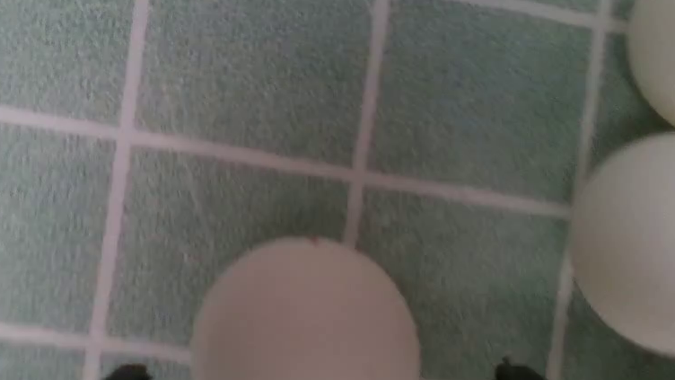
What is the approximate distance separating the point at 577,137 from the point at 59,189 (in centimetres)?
10.5

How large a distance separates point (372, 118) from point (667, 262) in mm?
61

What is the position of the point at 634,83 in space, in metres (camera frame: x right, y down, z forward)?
(0.063, -0.022, 0.175)

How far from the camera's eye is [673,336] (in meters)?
0.146

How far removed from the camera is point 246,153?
0.158 metres

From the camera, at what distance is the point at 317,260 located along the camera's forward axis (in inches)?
5.63

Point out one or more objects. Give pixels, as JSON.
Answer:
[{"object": "plain ball", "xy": [305, 355]}]

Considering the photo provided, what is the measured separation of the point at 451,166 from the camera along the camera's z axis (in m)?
0.167

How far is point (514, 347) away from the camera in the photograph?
6.61 inches

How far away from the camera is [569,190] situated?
0.563 feet

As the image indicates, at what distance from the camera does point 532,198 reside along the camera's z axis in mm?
170

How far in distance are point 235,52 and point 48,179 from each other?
0.141ft

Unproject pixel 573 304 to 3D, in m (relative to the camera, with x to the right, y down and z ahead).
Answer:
(0.049, 0.024, 0.171)

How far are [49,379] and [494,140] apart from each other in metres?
0.099

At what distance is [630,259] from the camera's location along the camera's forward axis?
147 mm
